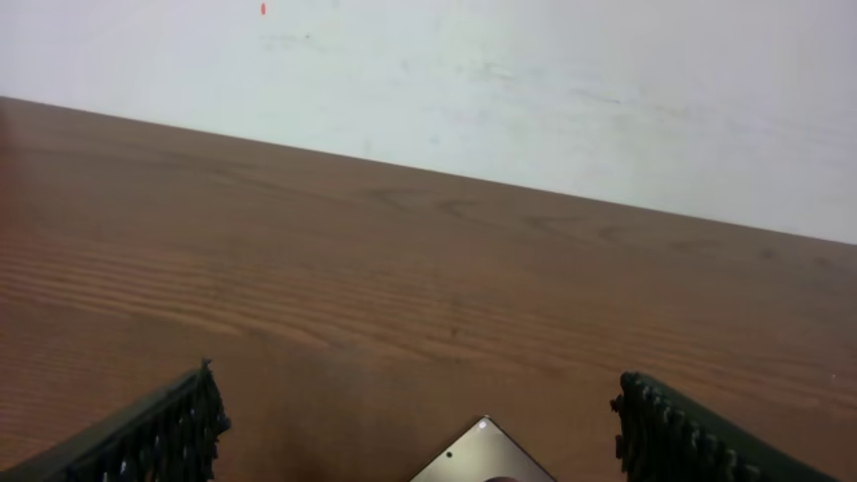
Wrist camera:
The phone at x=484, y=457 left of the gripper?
no
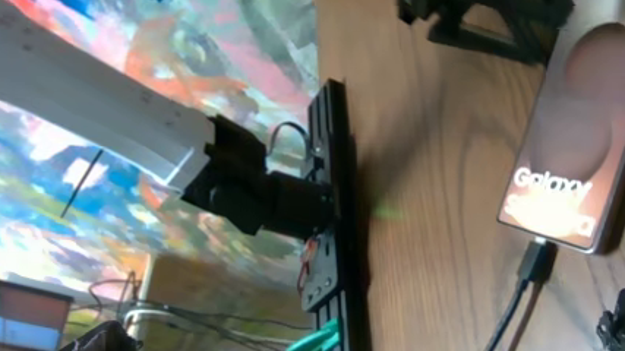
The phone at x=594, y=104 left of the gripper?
no
